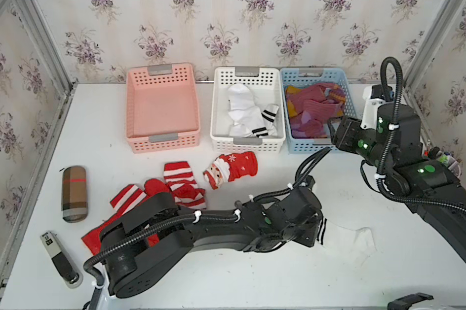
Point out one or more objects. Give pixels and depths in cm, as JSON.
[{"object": "brown plaid glasses case", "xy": [74, 205], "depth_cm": 90.8}]
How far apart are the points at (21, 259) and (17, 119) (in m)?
0.365
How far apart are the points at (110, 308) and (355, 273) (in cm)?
56.0
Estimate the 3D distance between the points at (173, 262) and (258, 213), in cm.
22.7
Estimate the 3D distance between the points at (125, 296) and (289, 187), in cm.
33.9
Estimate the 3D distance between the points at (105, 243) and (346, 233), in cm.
61.5
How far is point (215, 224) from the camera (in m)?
0.553
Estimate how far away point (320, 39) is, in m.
1.147
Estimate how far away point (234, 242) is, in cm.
59.3
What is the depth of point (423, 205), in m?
0.538
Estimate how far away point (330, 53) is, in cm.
119.8
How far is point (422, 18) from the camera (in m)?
1.077
